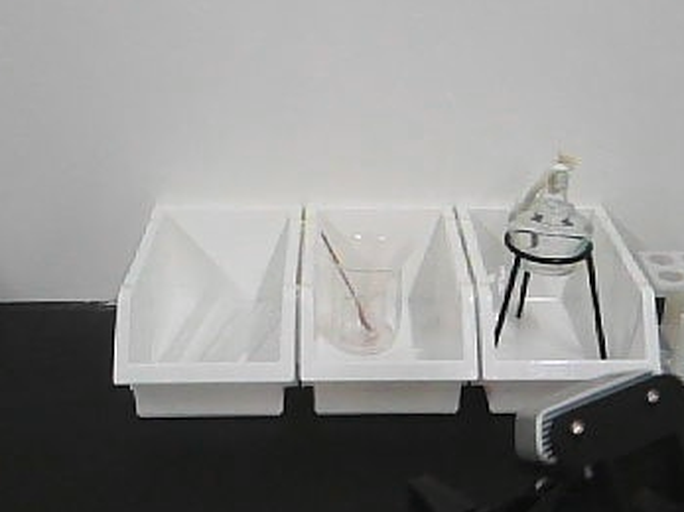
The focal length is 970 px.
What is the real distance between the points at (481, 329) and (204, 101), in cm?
35.9
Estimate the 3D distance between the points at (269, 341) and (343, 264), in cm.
11.2
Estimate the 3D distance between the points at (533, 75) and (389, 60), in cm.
14.3
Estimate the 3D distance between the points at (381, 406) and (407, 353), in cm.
10.9
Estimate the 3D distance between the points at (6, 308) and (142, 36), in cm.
34.2
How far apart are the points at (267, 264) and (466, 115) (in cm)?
26.1
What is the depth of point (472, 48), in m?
0.95
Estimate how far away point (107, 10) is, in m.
0.93
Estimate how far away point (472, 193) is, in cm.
101.1
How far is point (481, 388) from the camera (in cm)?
85.5
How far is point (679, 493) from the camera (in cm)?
44.2
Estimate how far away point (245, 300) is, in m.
1.04
